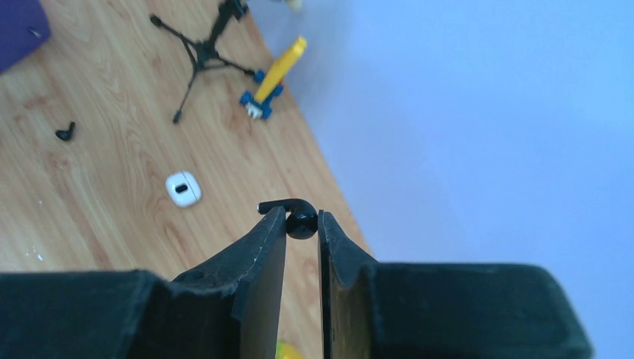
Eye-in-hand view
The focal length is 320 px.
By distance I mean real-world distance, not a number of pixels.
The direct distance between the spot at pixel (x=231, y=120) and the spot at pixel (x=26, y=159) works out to 12 inches.
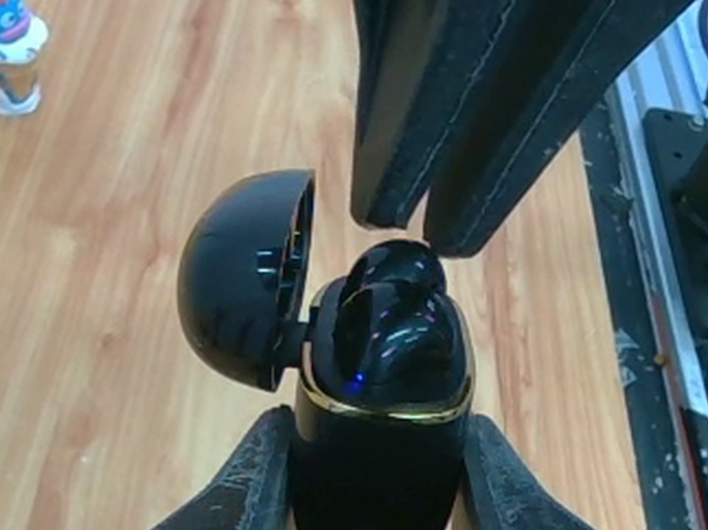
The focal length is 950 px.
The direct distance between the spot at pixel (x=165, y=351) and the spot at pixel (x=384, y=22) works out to 13 inches.
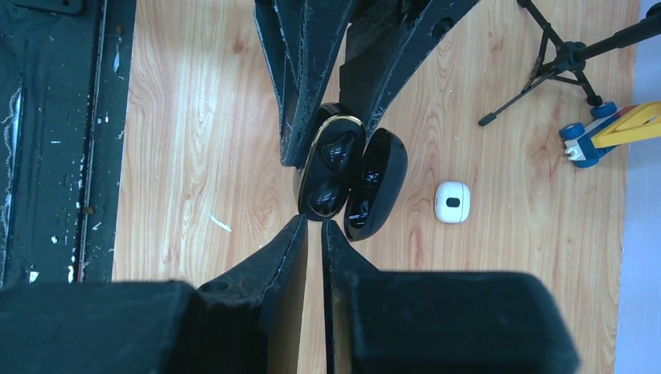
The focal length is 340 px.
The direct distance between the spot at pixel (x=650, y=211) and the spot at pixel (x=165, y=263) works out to 26 inches.
